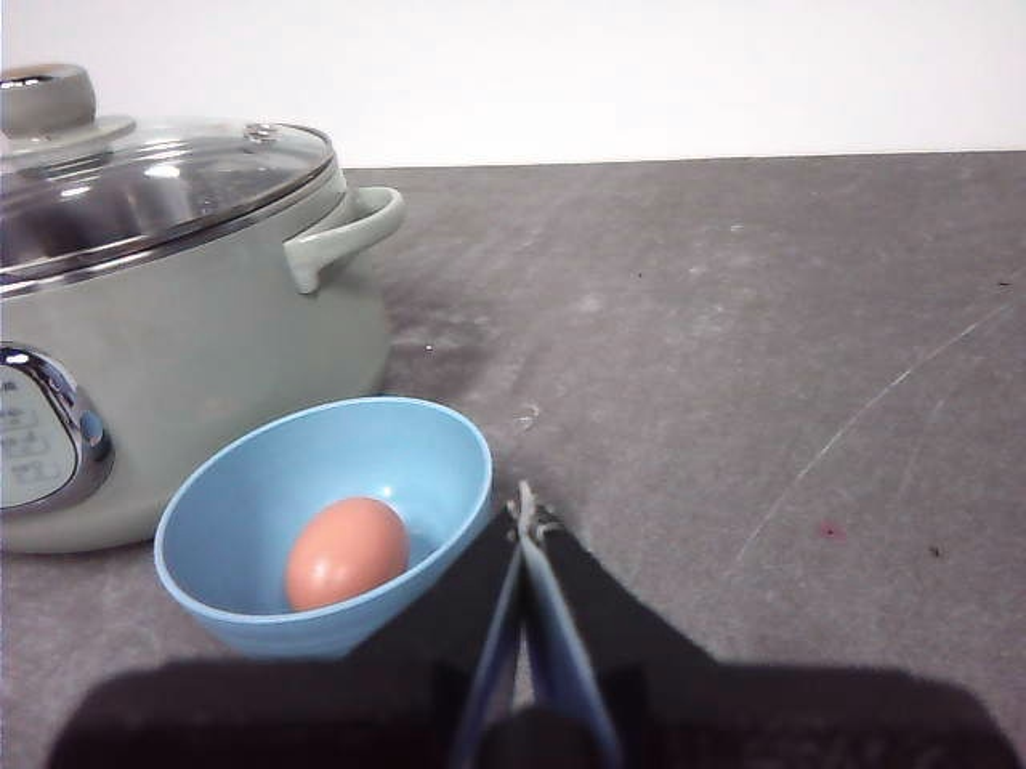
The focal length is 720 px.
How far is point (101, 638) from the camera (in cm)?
28.9
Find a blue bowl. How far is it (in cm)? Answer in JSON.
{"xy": [244, 510], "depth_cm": 29.1}
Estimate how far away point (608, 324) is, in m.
0.46
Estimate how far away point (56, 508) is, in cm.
28.5
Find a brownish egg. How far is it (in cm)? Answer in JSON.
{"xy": [347, 550], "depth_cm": 26.2}
